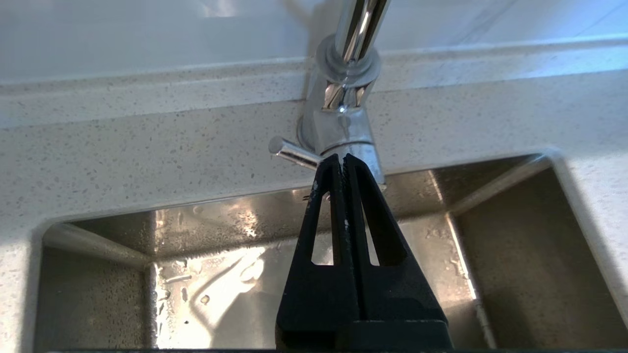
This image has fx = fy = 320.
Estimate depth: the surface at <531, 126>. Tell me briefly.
Estimated at 400 millimeters.
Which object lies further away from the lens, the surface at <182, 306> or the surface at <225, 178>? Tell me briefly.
Farther: the surface at <182, 306>
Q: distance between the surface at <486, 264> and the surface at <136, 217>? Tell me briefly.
465 millimeters
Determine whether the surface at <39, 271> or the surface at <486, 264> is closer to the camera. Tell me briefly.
The surface at <39, 271> is closer to the camera.
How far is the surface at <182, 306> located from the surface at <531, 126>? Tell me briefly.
~532 millimeters
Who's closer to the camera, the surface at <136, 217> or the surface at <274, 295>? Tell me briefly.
It looks like the surface at <136, 217> is nearer.
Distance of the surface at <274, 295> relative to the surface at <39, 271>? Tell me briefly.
Approximately 293 millimeters.
